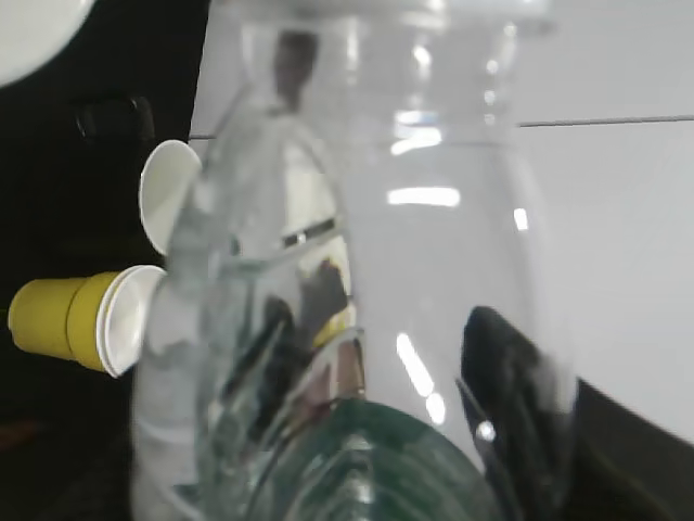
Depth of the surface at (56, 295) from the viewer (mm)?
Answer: 324 mm.
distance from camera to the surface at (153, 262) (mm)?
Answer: Around 349 mm.
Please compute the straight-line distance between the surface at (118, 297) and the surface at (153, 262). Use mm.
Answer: I get 43 mm.
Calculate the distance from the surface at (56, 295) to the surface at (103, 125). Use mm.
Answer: approx 116 mm
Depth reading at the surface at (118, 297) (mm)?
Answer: I'd say 311 mm.
